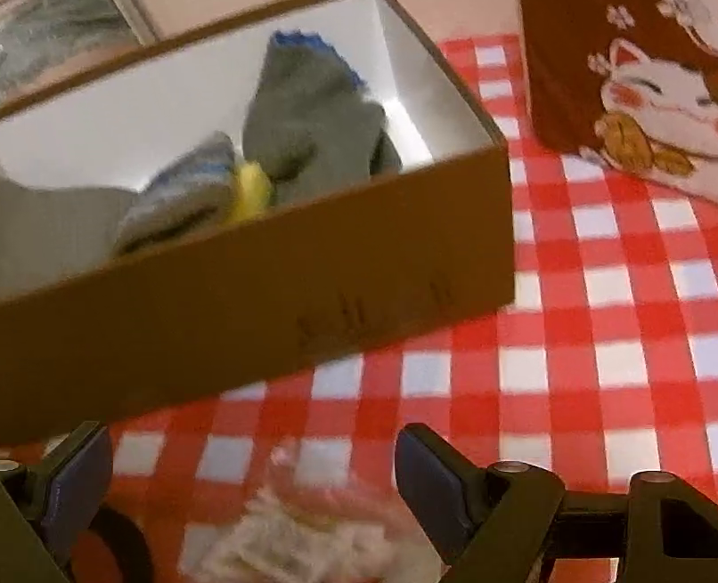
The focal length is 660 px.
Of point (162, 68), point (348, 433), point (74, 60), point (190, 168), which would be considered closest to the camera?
point (348, 433)

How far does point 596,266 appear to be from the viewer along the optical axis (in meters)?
0.39

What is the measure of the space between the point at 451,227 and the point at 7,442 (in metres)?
0.30

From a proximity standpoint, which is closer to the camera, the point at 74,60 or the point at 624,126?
the point at 624,126

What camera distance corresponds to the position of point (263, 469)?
13.70 inches

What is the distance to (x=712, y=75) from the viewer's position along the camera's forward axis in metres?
0.34

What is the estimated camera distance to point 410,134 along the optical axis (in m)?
0.51

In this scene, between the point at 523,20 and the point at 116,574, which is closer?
the point at 116,574

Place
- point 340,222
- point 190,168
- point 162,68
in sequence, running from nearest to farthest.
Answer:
point 340,222 < point 190,168 < point 162,68

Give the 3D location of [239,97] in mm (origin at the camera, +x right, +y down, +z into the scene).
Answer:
(-93, -155, 509)

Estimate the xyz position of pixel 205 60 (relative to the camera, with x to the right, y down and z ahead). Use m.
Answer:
(-0.115, -0.178, 0.482)

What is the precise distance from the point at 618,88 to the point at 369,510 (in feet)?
0.96

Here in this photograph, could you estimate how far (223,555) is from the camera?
0.29 m

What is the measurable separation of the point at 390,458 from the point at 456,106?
19.8 cm

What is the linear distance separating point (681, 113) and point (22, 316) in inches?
15.58

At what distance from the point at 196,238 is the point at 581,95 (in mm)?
274

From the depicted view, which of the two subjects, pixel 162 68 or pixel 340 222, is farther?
pixel 162 68

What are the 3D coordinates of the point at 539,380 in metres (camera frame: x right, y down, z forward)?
(0.098, 0.048, 0.350)

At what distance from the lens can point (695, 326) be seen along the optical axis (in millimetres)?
348

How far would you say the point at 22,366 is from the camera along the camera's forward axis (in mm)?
330

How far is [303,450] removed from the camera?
35.1 cm

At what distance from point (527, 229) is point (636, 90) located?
0.380 ft

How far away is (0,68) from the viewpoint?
0.52 meters
